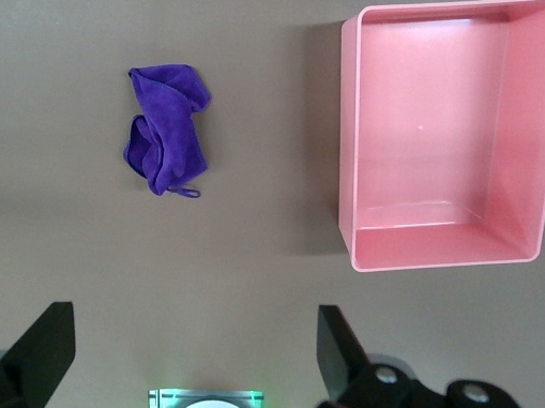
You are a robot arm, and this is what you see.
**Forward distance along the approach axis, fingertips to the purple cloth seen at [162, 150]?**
approx. 371 mm

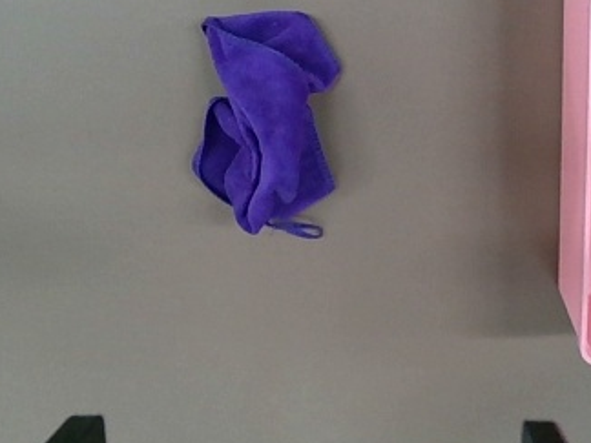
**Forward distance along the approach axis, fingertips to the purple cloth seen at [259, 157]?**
approx. 365 mm

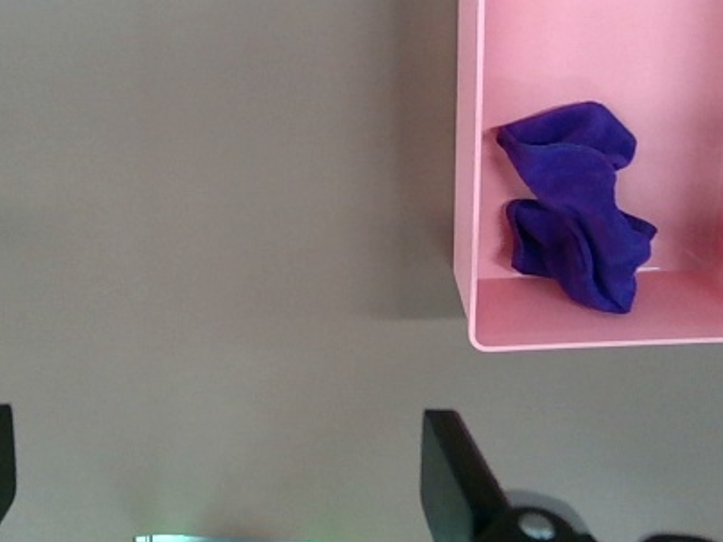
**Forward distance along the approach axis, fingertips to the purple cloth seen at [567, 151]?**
approx. 375 mm

